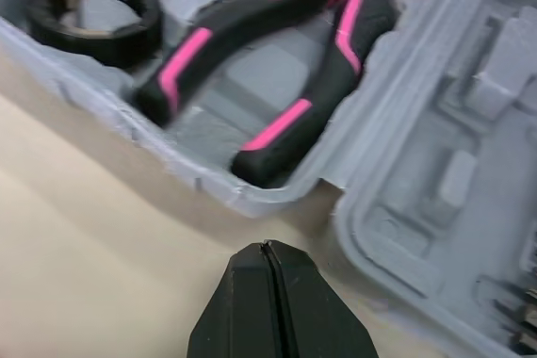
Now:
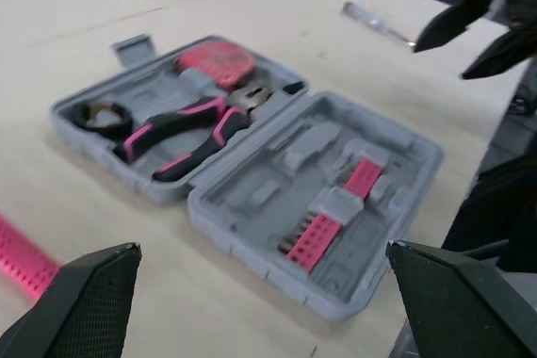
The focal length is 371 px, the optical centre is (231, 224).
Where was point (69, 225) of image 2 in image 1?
[63, 297]
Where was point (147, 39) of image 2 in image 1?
out of view
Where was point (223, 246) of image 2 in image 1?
[418, 337]
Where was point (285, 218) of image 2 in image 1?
[507, 240]
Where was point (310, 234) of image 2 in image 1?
out of view
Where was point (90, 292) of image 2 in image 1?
on the gripper
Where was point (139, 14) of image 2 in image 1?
out of view
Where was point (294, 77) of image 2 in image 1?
out of view
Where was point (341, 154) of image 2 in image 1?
out of view
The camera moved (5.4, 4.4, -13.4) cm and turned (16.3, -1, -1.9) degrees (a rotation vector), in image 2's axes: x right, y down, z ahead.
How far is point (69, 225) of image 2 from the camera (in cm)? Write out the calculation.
In image 1: (63, 297)
Lens distortion: small
Without the rotation = (63, 297) rotated by (-16.3, 1, 1.9) degrees = (50, 409)
Shift in y = 409 - 225 = 184 px
Pixels from centre = 409 - 224 = 185 px
Depth = (focal length * move down - pixels from centre * move ahead) / shift = (371 * 4.4 - 185 * (-13.4)) / 184 = (1632.4 - (-2479)) / 184 = 4111.4 / 184 = 22.3 cm
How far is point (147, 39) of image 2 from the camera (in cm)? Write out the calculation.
In image 1: out of view, so can't triangulate
Depth by eye ≈ 31.8 cm
